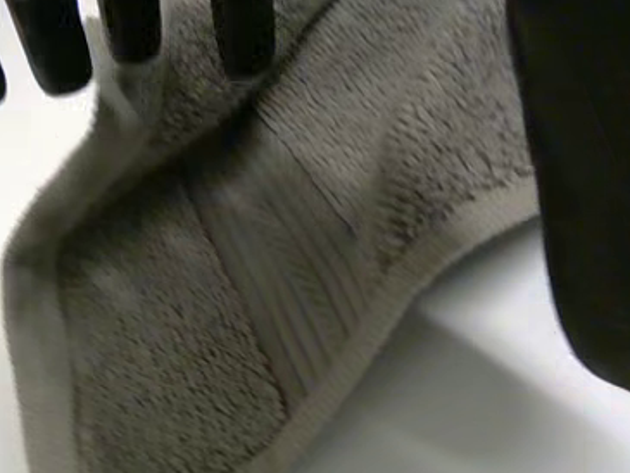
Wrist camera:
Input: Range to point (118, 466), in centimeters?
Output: 15.0 cm
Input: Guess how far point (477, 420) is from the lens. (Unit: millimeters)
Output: 140 mm
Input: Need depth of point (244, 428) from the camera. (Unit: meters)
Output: 0.149 m
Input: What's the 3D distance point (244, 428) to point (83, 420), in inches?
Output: 1.7 in
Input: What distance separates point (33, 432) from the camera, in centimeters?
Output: 16.3 cm
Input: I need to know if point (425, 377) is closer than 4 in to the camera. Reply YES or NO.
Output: NO
